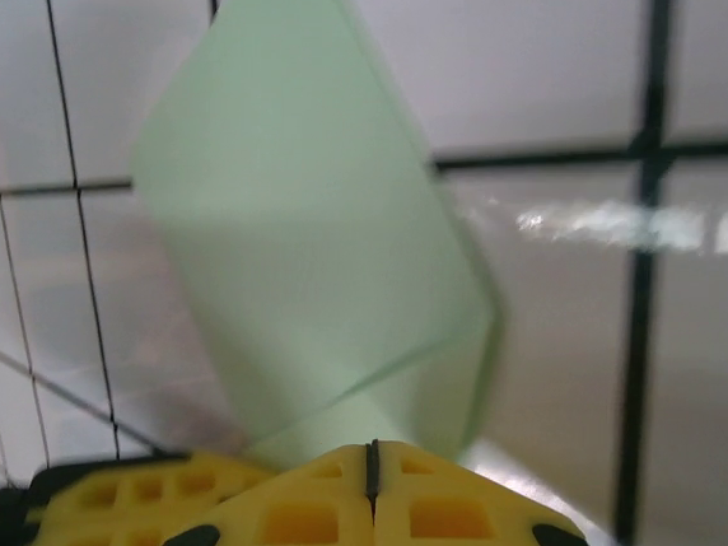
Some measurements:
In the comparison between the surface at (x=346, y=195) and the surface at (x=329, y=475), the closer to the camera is the surface at (x=329, y=475).
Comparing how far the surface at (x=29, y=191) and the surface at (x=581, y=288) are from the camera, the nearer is the surface at (x=581, y=288).
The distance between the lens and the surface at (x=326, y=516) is 7 centimetres.
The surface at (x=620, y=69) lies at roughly 7 centimetres from the camera.
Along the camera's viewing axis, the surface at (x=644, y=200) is 7 centimetres out.
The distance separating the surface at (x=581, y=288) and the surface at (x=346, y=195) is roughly 5 centimetres.
